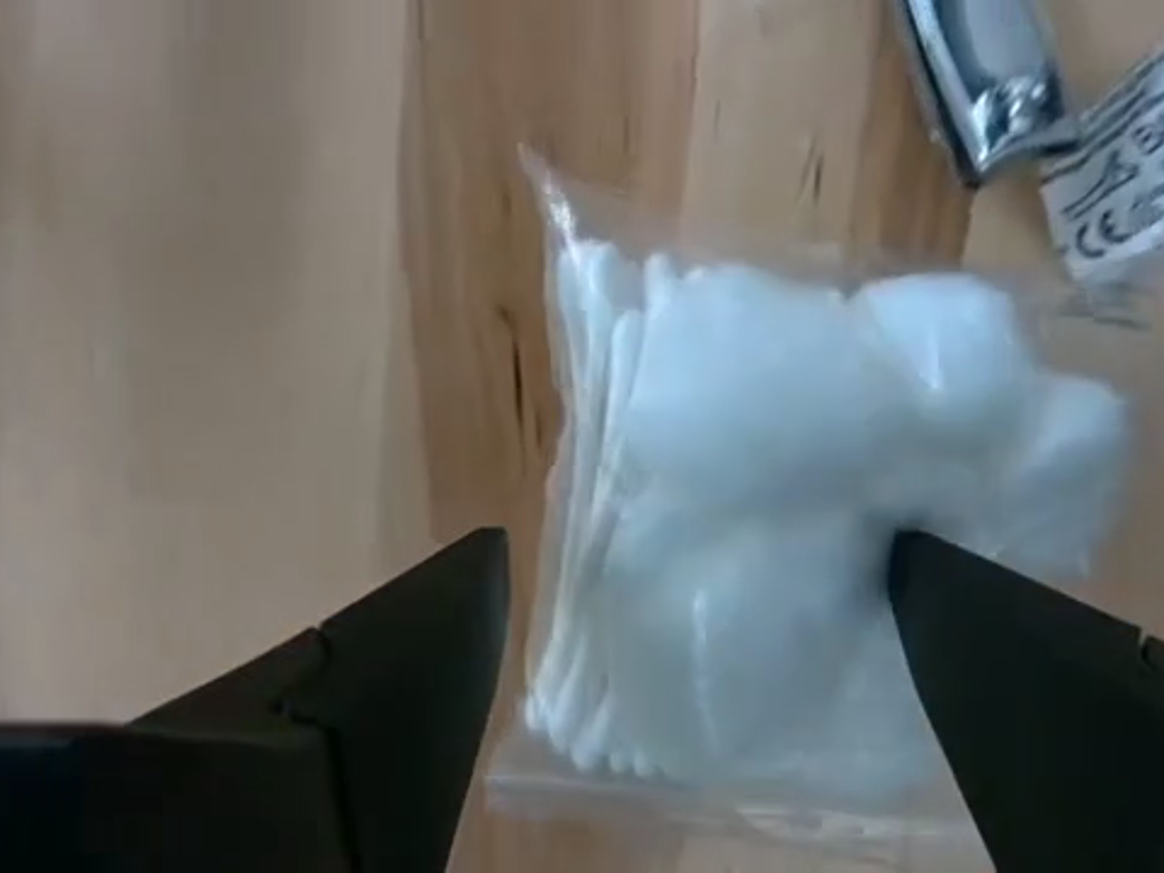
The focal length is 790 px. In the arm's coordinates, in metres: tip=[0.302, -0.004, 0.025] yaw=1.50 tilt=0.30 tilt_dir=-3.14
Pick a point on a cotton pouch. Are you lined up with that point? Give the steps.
Cotton pouch: pixel (786, 525)
Where the gripper would land: (706, 579)
Gap right in the picture: about 0.010 m
Gap up in the picture: about 0.009 m
Picture right, in the arm's axes = (cos(yaw), sin(yaw)) = (cos(1.50), sin(1.50)) = (0.071, 0.997)
Picture up, in the arm's axes = (-sin(yaw), cos(yaw)) = (-0.997, 0.071)
Move = gap right * picture right + gap up * picture up = 0.010 * (0.071, 0.997) + 0.009 * (-0.997, 0.071) = (-0.008, 0.011) m
New position = tip + move = (0.302, -0.004) + (-0.008, 0.011) = (0.294, 0.007) m
Length of the move = sqrt((-0.008)^2 + 0.011^2) = 0.014 m
Lined up (within 0.02 m)? 0.014 < 0.02, so yes
